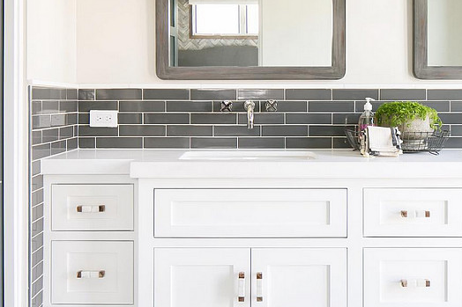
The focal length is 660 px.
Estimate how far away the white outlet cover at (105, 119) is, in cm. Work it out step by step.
Edges: (89, 119), (118, 119)
Actual span ≈ 12.4 cm
Span in pixels = 118 − 89 = 29 px
Distance from the camera = focal length × actual span ÷ span in pixels = 660 × 12.4 ÷ 29 = 282.2 cm
